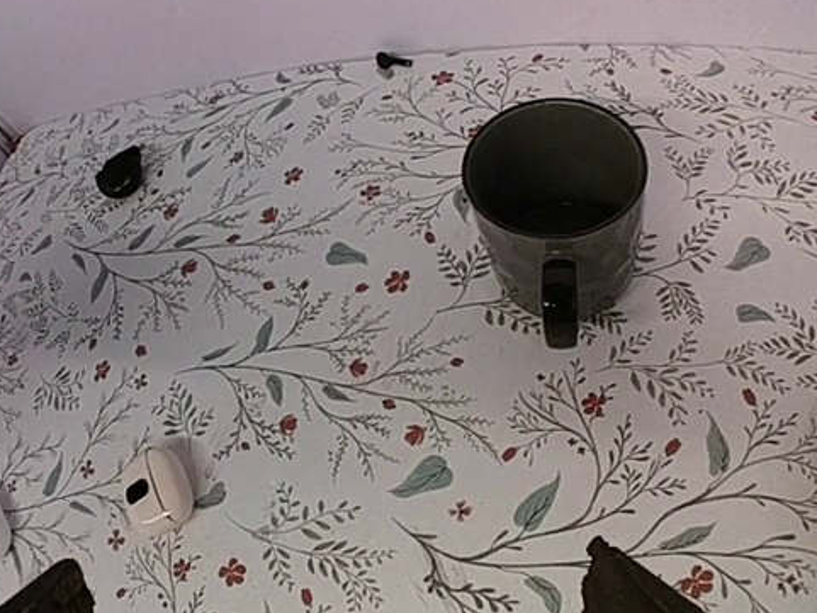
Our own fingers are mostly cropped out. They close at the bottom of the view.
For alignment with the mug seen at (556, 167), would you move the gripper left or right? right
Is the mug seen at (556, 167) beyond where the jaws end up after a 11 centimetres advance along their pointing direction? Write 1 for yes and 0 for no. 1
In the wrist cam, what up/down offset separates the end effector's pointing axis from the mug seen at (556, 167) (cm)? up by 2.6 centimetres
